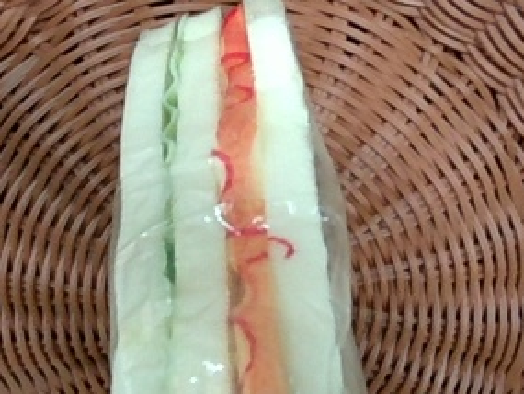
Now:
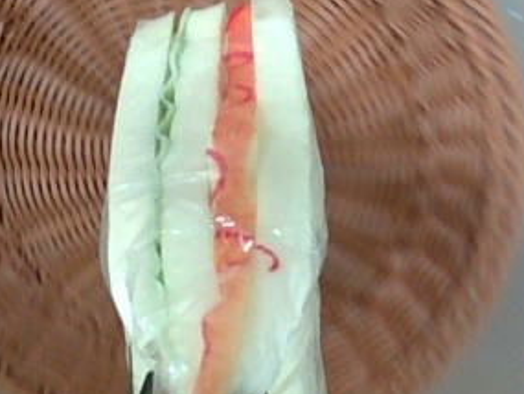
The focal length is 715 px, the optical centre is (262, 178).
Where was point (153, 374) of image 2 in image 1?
moved
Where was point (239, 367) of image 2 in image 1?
moved
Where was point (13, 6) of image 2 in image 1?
out of view
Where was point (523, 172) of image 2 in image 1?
out of view
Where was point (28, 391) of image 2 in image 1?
out of view
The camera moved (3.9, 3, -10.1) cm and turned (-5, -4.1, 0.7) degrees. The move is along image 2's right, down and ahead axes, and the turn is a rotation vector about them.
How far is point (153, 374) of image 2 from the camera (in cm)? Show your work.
In image 1: it moved, so can't triangulate
Depth by eye ≈ 14.3 cm
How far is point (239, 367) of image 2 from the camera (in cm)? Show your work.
In image 1: it moved, so can't triangulate
Depth by eye ≈ 14.0 cm
